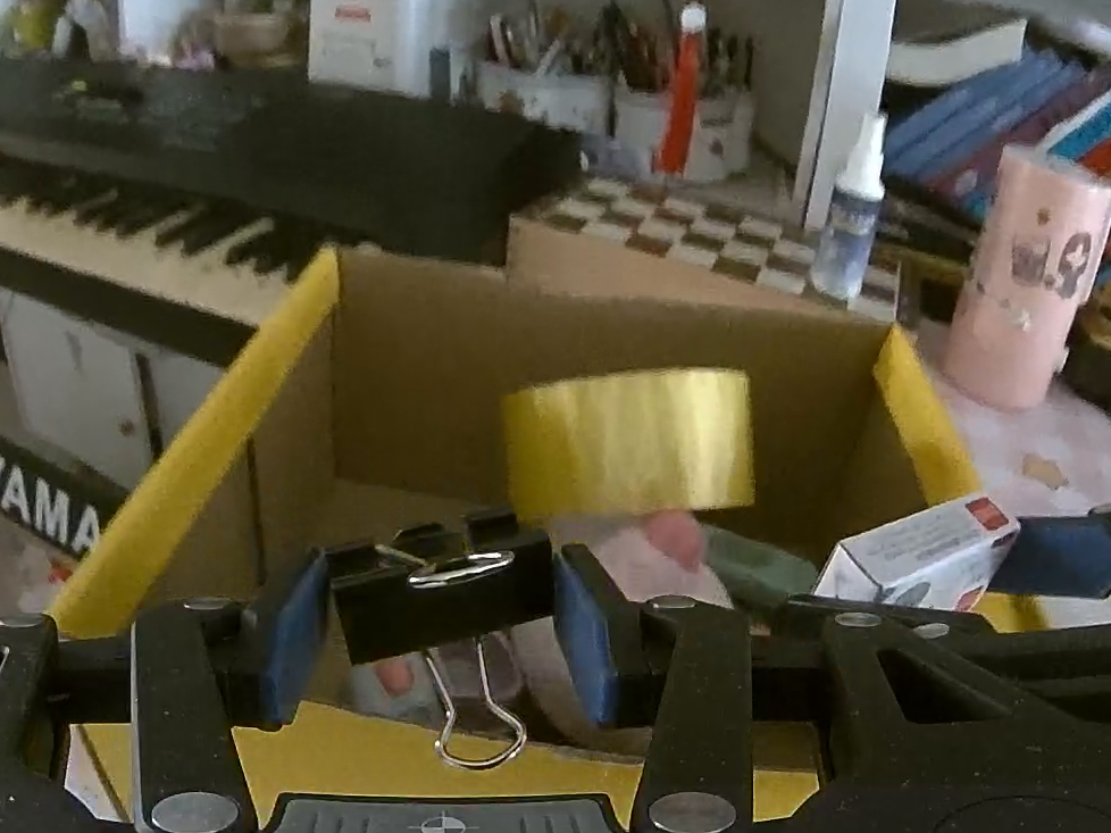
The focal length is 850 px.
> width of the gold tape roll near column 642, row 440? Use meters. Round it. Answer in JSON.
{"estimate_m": 0.04}
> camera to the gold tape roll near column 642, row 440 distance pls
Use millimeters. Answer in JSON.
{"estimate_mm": 248}
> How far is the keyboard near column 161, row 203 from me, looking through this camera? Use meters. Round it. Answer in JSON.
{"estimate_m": 0.65}
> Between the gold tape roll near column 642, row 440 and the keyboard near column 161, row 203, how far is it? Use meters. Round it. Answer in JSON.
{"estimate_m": 0.52}
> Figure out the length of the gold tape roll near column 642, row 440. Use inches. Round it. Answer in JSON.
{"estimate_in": 3}
